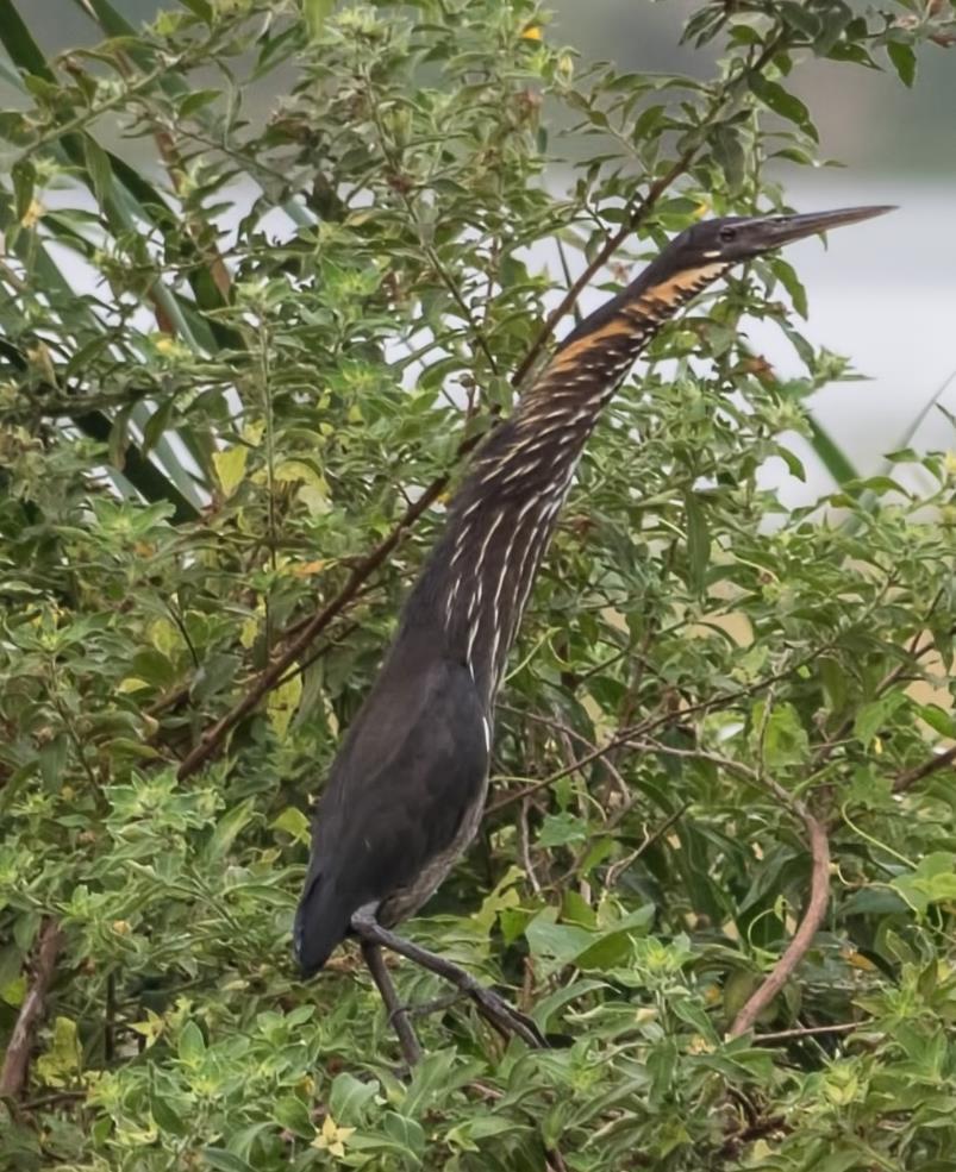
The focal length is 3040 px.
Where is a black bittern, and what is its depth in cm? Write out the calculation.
Location: (474, 635)
Endpoints: (313, 969), (694, 225)
Size in the image = √((694 - 313)² + (969 - 225)²) = 836 px
Real size ≈ 46.0 cm
Depth = focal length × real size / size in the image = 3040 × 46.0 / 836 = 167.3 cm
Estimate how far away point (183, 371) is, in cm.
176.2
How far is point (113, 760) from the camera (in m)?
1.716
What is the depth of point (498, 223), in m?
1.793
